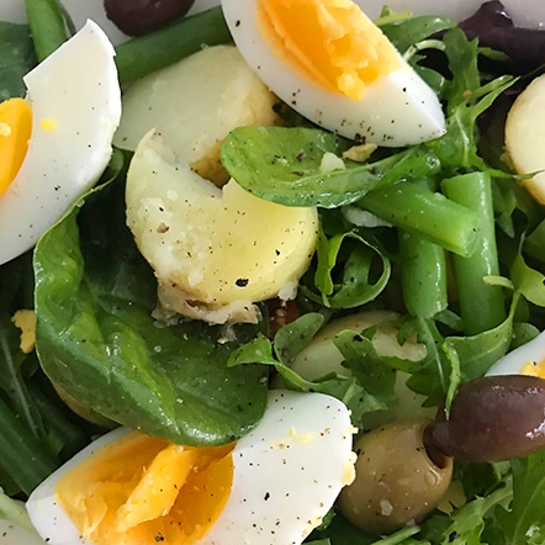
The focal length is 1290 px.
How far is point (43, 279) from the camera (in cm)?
20.8
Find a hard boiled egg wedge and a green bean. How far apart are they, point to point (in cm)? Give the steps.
Hard boiled egg wedge: pixel (201, 499), depth ~ 21.4 cm
Green bean: pixel (481, 260), depth ~ 23.0 cm
Difference in the image plane ~ 6.3 cm
Depth difference = 23.0 - 21.4 = 1.6 cm
Total distance = sqrt(difference in the image plane**2 + depth difference**2) = sqrt(6.3**2 + 1.6**2) = 6.5 cm
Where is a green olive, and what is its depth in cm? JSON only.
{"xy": [393, 479], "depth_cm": 21.8}
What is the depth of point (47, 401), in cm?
23.5
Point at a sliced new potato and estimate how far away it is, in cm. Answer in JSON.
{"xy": [212, 239], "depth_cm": 21.4}
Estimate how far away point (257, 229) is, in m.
0.213
